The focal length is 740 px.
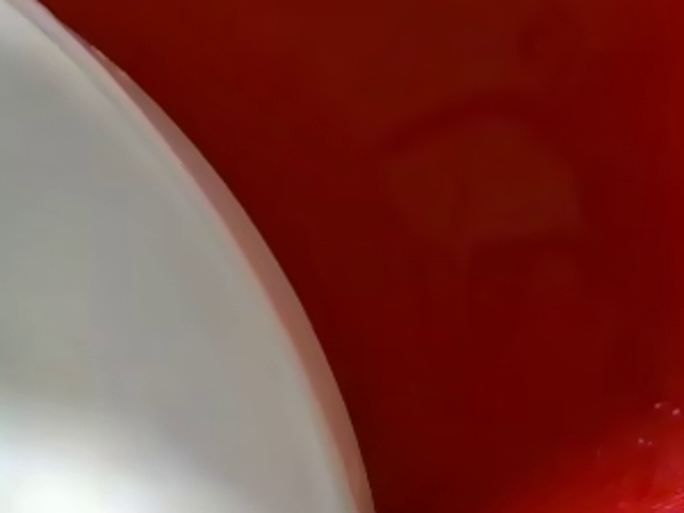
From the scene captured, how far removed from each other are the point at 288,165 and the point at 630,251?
0.141 feet

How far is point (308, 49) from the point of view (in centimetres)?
9.2

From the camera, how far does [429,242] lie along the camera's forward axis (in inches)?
3.55

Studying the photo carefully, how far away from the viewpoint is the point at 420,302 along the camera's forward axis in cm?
9.2

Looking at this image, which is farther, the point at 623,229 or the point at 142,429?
the point at 142,429

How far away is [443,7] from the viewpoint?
8.5cm

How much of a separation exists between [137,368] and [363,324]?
0.035 meters

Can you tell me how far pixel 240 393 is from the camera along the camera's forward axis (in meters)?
0.102

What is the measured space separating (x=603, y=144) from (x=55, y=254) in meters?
0.075

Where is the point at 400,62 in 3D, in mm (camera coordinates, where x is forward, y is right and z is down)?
(88, 7, -23)

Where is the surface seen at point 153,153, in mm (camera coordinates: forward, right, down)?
(98, -24, -13)

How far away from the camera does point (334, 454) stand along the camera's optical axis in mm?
98

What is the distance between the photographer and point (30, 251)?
10.7cm

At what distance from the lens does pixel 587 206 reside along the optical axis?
3.24 inches

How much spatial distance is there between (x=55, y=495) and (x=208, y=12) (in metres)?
0.077

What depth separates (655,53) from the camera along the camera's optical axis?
7.7 cm

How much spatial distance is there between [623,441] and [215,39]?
0.071 metres

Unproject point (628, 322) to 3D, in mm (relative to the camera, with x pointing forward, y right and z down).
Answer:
(83, 33, 8)

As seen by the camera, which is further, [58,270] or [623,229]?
[58,270]

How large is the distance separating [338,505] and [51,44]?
0.232 ft
